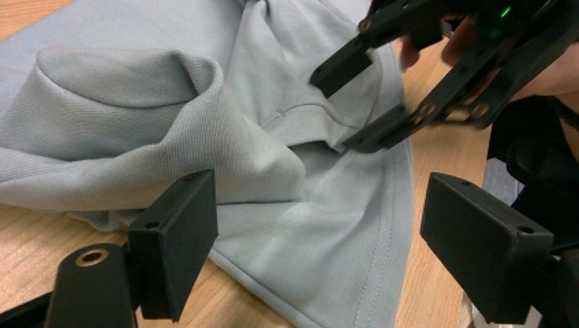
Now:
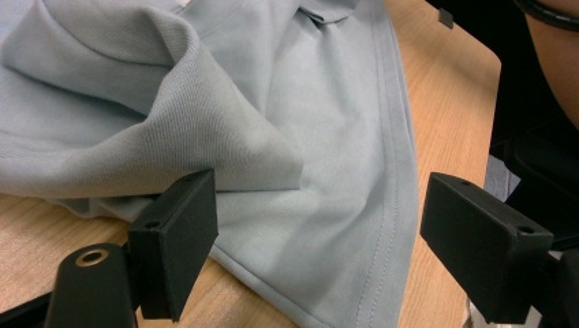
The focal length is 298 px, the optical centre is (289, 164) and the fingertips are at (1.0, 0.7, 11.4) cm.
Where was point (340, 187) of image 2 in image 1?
[340, 199]
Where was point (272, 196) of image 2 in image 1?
[274, 207]
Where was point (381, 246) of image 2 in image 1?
[378, 254]
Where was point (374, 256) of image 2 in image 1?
[371, 263]
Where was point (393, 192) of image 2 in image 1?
[390, 202]
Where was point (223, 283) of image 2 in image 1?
[228, 288]
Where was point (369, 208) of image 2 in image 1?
[367, 218]
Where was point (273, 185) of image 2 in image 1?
[275, 196]
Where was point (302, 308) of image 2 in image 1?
[303, 313]
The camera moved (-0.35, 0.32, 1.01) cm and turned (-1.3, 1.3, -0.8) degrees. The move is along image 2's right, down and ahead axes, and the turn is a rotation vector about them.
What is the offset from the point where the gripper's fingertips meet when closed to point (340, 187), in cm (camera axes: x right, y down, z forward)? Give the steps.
In image 1: (340, 199)
Lens distortion: small
Without the rotation = (340, 199) rotated by (1.3, -1.3, 0.8) degrees = (333, 193)
Parallax in x = 333 − 340 = -7 px, too small to triangulate
Depth by eye ≈ 16.9 cm
Right of the camera = (x − centre x) × depth ÷ focal length = (340 − 289) × 16.9 ÷ 298 = 2.9 cm
Down from the camera = (y − centre y) × depth ÷ focal length = (187 − 164) × 16.9 ÷ 298 = 1.3 cm
From the fingertips = (right, down, depth) − fingertips = (2.9, 1.3, 16.9) − (1.0, 0.7, 11.4) = (1.9, 0.6, 5.5) cm
If I closed now, would that point be between the fingertips? no
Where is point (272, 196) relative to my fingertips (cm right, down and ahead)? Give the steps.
In image 1: (274, 207)
Lens distortion: small
Without the rotation = (274, 207) rotated by (1.3, -1.3, 0.8) degrees = (267, 200)
Parallax in x = 267 − 272 = -5 px, too small to triangulate
Depth by eye ≈ 13.6 cm
Right of the camera = (x − centre x) × depth ÷ focal length = (272 − 289) × 13.6 ÷ 298 = -0.8 cm
Down from the camera = (y − centre y) × depth ÷ focal length = (196 − 164) × 13.6 ÷ 298 = 1.5 cm
From the fingertips = (right, down, depth) − fingertips = (-0.8, 1.5, 13.6) − (1.0, 0.7, 11.4) = (-1.8, 0.8, 2.2) cm
If I closed now, would that point be between the fingertips? no
